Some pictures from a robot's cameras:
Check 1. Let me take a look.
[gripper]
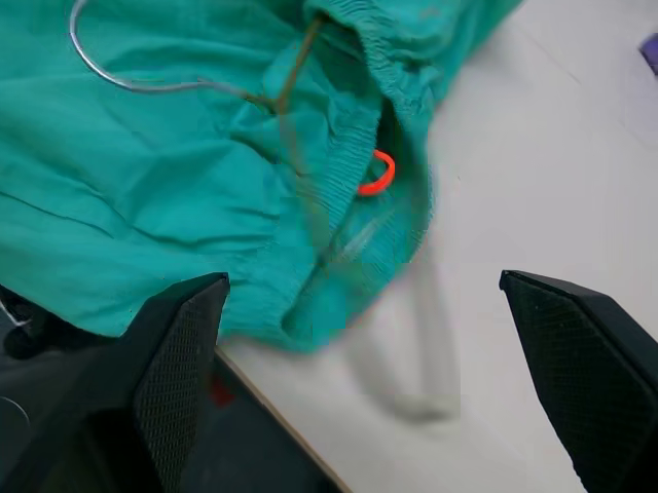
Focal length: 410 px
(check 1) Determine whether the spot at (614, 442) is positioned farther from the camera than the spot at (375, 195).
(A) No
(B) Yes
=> (A) No
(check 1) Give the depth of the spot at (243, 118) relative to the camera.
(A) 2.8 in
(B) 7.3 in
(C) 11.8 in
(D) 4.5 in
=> (B) 7.3 in
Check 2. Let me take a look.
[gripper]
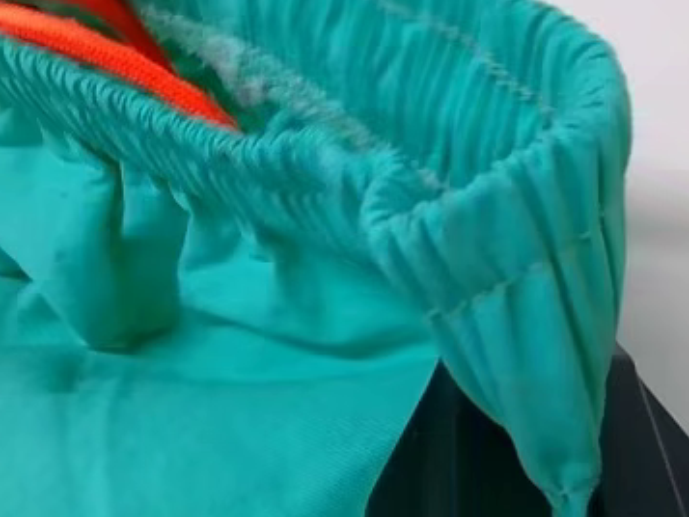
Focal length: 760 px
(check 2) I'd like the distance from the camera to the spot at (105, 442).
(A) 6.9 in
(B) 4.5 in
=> (B) 4.5 in
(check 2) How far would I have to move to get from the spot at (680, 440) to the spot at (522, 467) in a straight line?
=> 0.6 in
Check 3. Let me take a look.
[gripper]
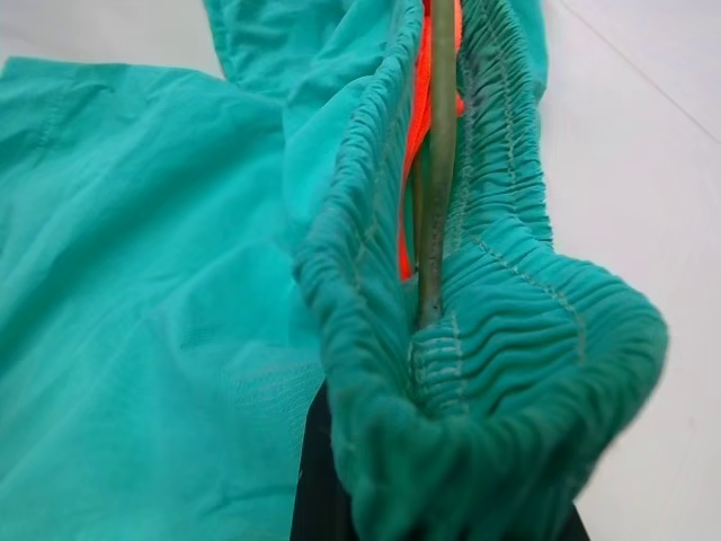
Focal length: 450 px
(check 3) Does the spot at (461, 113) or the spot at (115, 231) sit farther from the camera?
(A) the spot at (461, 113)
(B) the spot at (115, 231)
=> (B) the spot at (115, 231)
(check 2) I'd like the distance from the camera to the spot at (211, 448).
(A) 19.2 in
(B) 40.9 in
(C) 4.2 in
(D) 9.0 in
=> (C) 4.2 in
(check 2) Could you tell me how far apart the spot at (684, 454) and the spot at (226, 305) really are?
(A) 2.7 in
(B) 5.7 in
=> (A) 2.7 in
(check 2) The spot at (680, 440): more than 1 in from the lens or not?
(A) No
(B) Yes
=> (B) Yes
